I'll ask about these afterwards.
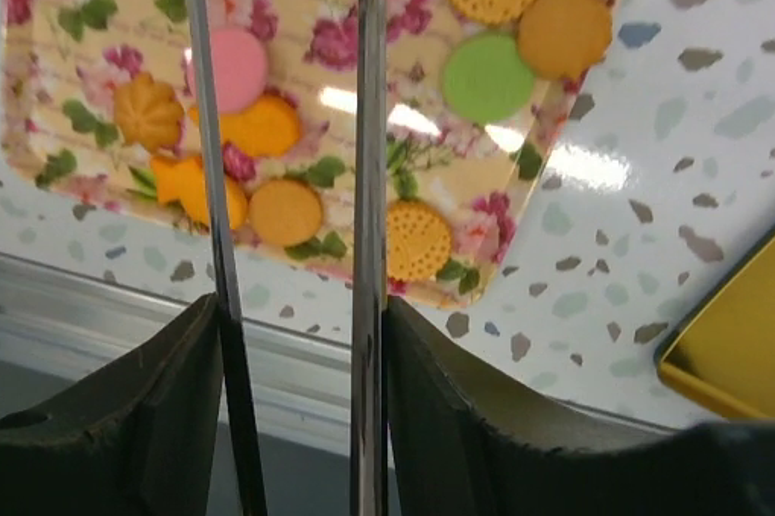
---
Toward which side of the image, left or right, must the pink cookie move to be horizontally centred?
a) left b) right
b)
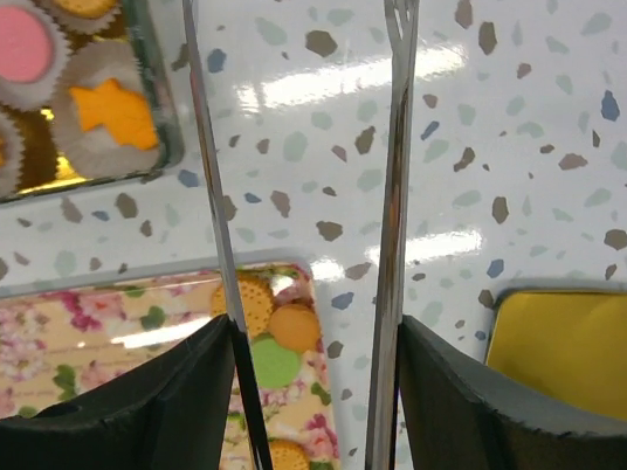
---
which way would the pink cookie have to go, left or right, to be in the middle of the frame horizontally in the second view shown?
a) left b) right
b)
